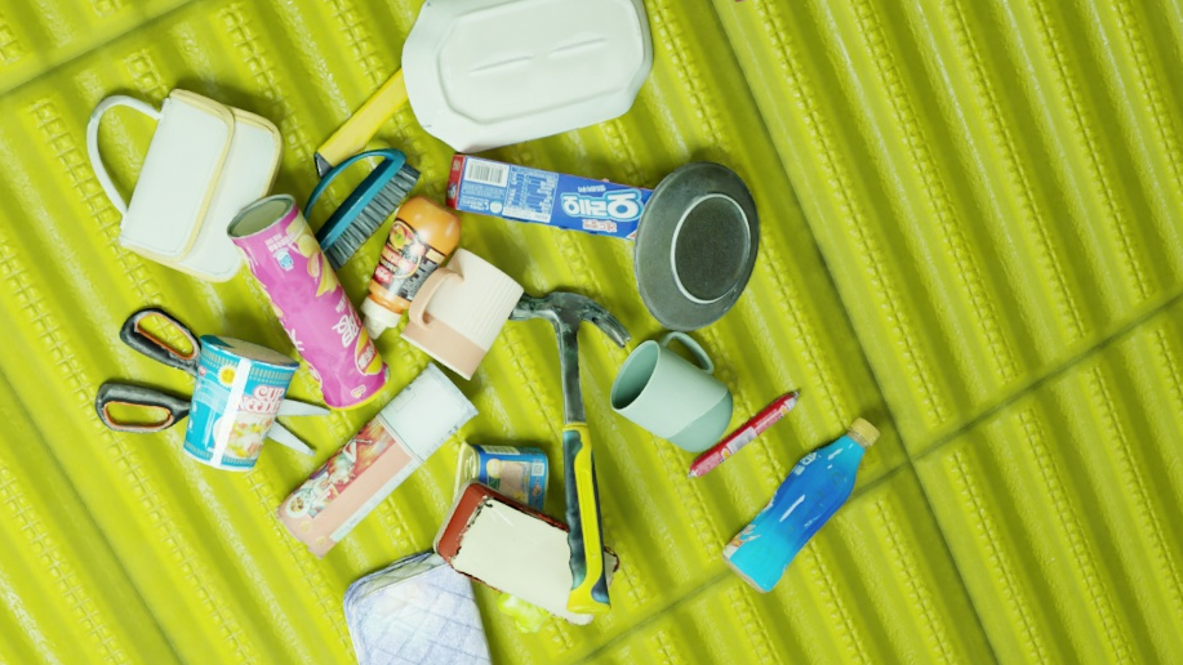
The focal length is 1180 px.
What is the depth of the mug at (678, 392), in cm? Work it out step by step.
Edge pixels: (624, 360), (729, 422)
True span across the line of sight ≈ 12.8 cm
Apparent span = √((729 − 624)² + (422 − 360)²) = 122 px
Distance from the camera = focal length × true span / apparent span = 1180 × 12.8 / 122 = 123.8 cm
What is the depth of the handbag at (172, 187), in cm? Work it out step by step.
Edge pixels: (87, 124), (268, 192)
True span across the line of sight ≈ 18.1 cm
Apparent span = √((268 − 87)² + (192 − 124)²) = 193 px
Distance from the camera = focal length × true span / apparent span = 1180 × 18.1 / 193 = 110.7 cm
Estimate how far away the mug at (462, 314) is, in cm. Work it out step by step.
Edge pixels: (490, 263), (431, 358)
True span across the line of sight ≈ 10.9 cm
Apparent span = √((490 − 431)² + (358 − 263)²) = 112 px
Distance from the camera = focal length × true span / apparent span = 1180 × 10.9 / 112 = 114.8 cm
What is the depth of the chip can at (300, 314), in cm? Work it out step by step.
Edge pixels: (252, 202), (365, 401)
True span across the line of sight ≈ 21.5 cm
Apparent span = √((365 − 252)² + (401 − 202)²) = 229 px
Distance from the camera = focal length × true span / apparent span = 1180 × 21.5 / 229 = 110.8 cm
